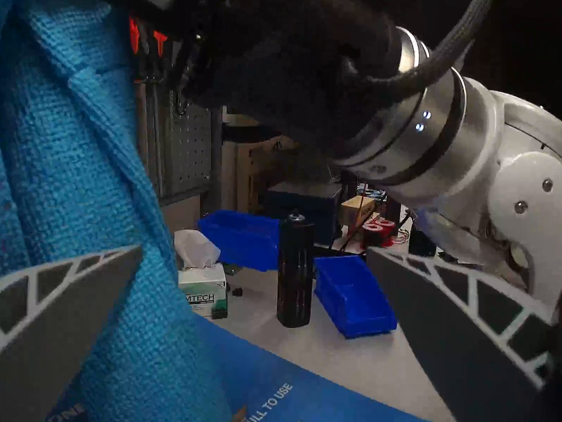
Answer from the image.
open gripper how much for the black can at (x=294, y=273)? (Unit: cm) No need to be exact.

7 cm.

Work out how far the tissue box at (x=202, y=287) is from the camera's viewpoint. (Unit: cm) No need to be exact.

63 cm.

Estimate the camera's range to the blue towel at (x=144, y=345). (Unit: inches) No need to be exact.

4 in.

